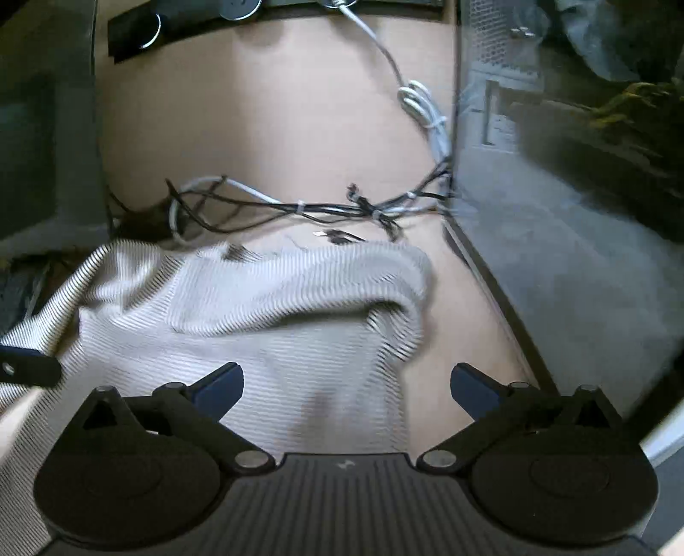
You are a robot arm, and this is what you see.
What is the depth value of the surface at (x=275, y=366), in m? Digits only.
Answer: 0.200
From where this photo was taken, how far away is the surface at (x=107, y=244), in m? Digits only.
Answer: 0.249
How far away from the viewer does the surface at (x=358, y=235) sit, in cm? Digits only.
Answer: 40.1
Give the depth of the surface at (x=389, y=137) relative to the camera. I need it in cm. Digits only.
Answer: 40.5
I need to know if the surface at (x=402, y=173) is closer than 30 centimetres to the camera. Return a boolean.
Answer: False
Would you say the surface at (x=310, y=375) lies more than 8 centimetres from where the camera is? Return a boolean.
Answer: True
